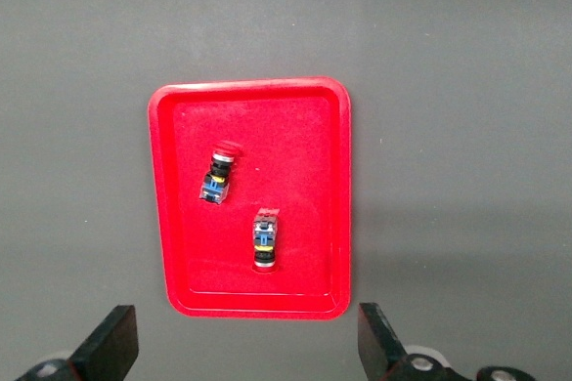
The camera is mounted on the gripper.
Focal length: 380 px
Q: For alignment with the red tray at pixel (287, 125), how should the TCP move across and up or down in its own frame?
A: right: 3.0 centimetres and up: 11.2 centimetres
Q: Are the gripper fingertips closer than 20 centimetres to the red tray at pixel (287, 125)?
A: no
